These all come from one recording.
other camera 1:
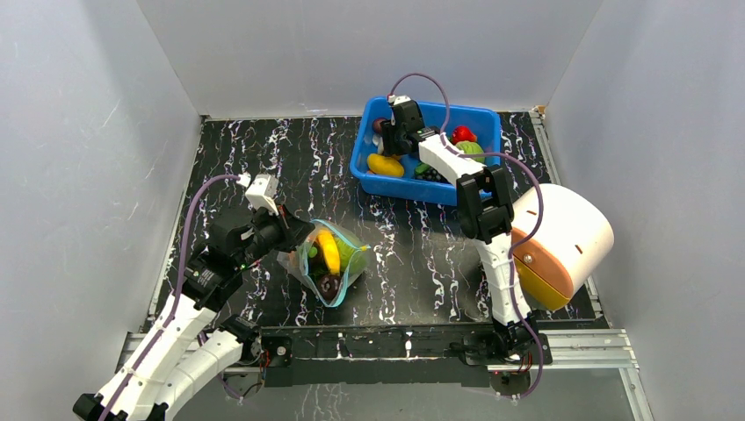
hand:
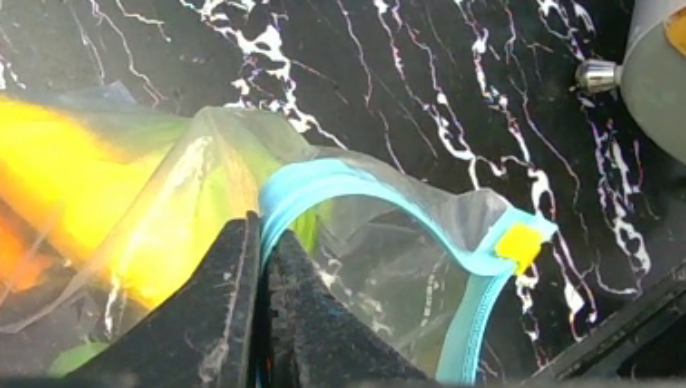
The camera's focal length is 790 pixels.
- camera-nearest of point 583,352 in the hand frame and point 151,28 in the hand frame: Point 151,28 in the hand frame.
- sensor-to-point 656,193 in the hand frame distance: 599mm.
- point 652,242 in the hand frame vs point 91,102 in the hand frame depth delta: 221mm.
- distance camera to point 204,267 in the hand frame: 118mm.
